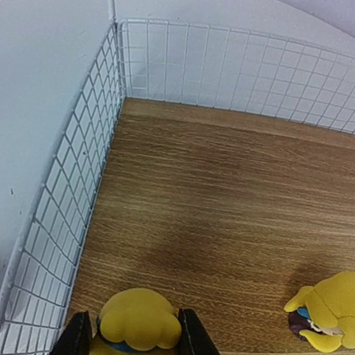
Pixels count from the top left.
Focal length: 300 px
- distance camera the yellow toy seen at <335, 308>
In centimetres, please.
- Somewhere near 10.9 cm.
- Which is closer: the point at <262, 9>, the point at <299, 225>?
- Looks like the point at <299, 225>.
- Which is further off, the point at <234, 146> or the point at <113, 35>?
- Looks like the point at <234, 146>.
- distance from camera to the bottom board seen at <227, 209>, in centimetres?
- Maybe 18.3 cm.
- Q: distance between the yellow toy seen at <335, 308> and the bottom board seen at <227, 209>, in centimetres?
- My estimate is 9.1 cm.
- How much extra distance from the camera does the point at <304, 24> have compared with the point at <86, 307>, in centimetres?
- 19.5 cm more distance.
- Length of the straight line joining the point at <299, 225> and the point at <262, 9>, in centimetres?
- 31.0 cm
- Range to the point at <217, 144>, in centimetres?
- It's about 20.9 cm away.
